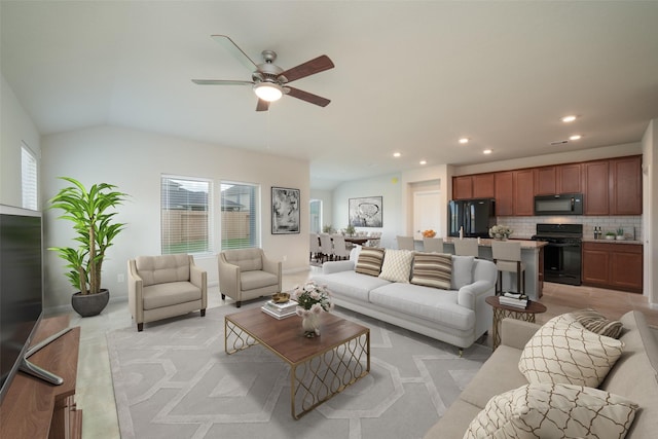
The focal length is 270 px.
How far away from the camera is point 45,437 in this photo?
0.87m

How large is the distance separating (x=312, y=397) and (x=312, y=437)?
361 millimetres

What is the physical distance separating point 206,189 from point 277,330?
3705 mm

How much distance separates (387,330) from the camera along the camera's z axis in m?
3.13

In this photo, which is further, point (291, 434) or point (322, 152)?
point (322, 152)

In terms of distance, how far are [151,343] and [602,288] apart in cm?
728

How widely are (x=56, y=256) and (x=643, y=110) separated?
8082 mm

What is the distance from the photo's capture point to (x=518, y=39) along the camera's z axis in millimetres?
2117

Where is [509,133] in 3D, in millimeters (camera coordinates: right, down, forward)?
(2961, -1417, 4441)

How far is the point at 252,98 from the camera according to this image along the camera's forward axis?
314 cm

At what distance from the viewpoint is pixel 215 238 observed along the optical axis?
5.19 meters

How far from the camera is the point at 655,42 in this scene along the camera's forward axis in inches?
85.1

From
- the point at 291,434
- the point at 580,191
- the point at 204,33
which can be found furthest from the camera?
the point at 580,191

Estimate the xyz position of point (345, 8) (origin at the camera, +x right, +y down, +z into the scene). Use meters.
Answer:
(0.11, -1.39, 1.79)

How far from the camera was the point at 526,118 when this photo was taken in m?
3.79

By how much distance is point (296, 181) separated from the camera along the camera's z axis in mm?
6395

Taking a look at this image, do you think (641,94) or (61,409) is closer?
(61,409)

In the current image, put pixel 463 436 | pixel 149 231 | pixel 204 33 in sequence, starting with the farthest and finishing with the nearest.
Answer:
1. pixel 149 231
2. pixel 204 33
3. pixel 463 436

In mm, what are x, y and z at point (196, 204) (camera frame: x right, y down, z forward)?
(-2452, -286, 5023)

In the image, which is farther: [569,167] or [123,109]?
[569,167]

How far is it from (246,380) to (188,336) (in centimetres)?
118

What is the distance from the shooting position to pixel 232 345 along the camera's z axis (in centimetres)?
277

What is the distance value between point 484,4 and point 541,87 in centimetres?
168
